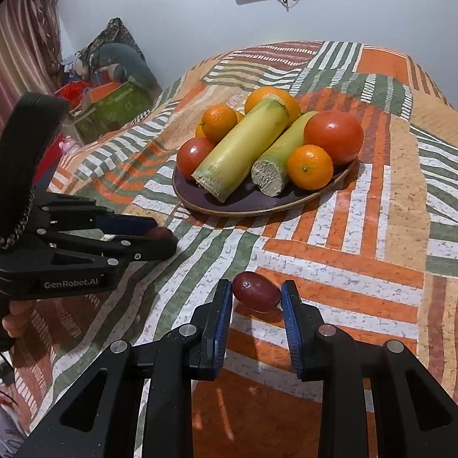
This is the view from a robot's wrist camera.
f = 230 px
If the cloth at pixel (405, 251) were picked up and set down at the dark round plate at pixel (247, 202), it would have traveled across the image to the left.
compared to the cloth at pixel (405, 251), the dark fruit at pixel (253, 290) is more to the left in this shot.
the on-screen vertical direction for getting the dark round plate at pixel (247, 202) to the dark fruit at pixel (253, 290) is down
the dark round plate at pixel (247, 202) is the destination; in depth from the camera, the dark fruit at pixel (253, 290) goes farther
